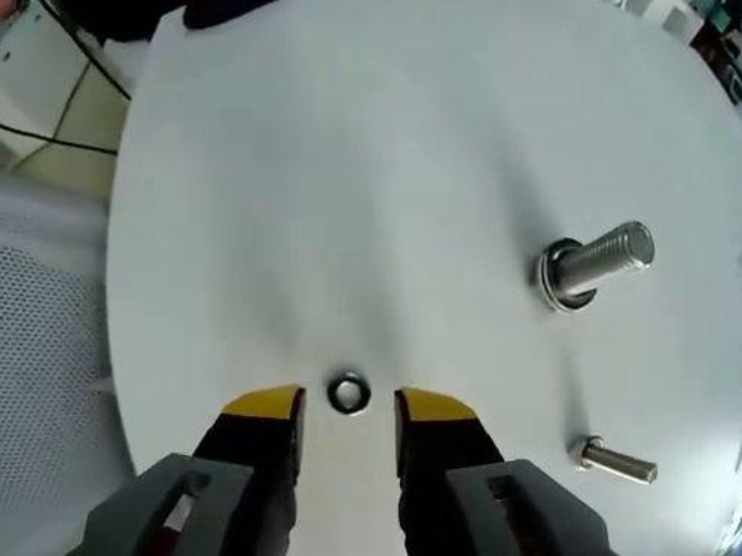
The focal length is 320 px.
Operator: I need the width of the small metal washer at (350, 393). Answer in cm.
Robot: ~1.9 cm
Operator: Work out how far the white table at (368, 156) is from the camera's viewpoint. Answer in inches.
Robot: ~6.6 in
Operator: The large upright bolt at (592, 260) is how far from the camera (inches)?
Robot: ~3.8 in
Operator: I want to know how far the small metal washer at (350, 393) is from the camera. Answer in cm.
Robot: ~13.3 cm
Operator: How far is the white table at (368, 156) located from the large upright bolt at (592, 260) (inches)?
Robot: ~4.9 in
